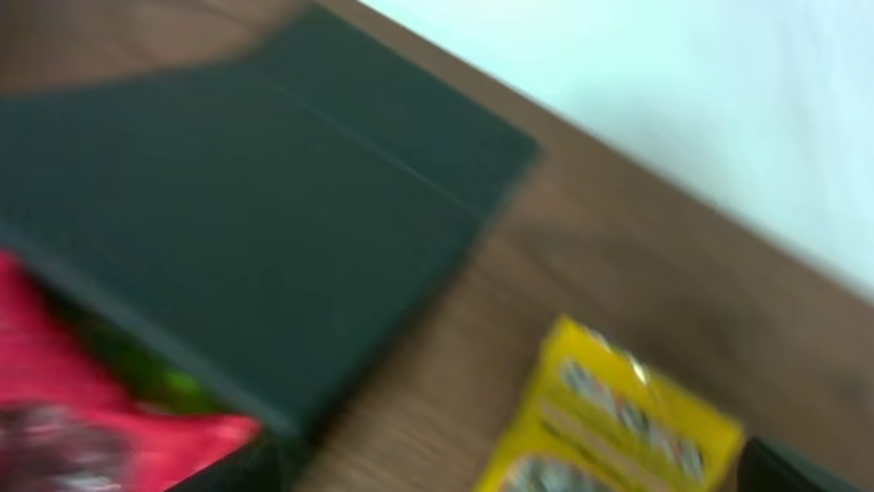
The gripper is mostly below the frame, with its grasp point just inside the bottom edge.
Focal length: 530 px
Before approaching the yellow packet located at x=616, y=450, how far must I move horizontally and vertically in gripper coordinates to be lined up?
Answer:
0.055 m to the right, then 0.109 m down
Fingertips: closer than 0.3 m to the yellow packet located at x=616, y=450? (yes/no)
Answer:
yes
